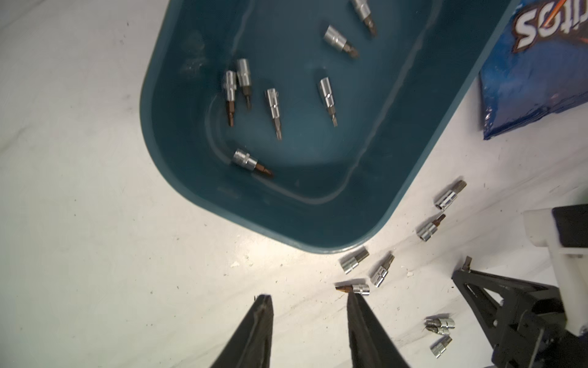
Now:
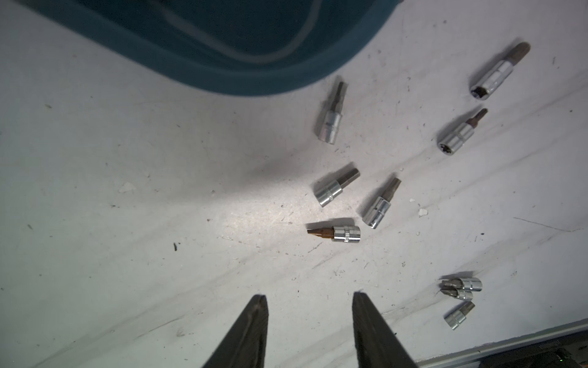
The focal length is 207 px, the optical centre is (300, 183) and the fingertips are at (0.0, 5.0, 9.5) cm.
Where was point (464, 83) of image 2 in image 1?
[430, 200]
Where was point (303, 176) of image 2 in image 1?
[334, 254]
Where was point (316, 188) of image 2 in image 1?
[341, 262]
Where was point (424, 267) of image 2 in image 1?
[413, 311]
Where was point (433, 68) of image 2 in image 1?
[410, 195]
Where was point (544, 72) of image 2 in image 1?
[480, 191]
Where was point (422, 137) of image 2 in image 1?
[406, 230]
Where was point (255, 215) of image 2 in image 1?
[304, 278]
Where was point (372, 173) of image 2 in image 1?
[376, 251]
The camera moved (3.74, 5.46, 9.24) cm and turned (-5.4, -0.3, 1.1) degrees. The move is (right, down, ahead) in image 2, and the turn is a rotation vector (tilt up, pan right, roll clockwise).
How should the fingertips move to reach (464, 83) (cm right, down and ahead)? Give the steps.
Same point in image 1: (430, 200)
Lens distortion: small, but non-square pixels can throw off triangulation
Depth ≈ 13.3 cm
Right of the camera ≈ 10.6 cm
Down from the camera ≈ -6.1 cm
From the fingertips = (right, down, depth) - fingertips = (10.6, -6.1, 13.3) - (0.0, 5.0, 9.5) = (10.6, -11.1, 3.8) cm
Between the fingers? no
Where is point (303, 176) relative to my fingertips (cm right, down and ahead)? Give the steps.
Same point in image 1: (334, 254)
Lens distortion: small, but non-square pixels can throw off triangulation
Depth ≈ 13.6 cm
Right of the camera = (x - centre x) * depth / focal length = (303 - 300) * 13.6 / 207 = 0.2 cm
Down from the camera = (y - centre y) * depth / focal length = (176 - 183) * 13.6 / 207 = -0.5 cm
From the fingertips = (right, down, depth) - fingertips = (0.2, -0.5, 13.6) - (0.0, 5.0, 9.5) = (0.2, -5.5, 4.1) cm
Between the fingers? no
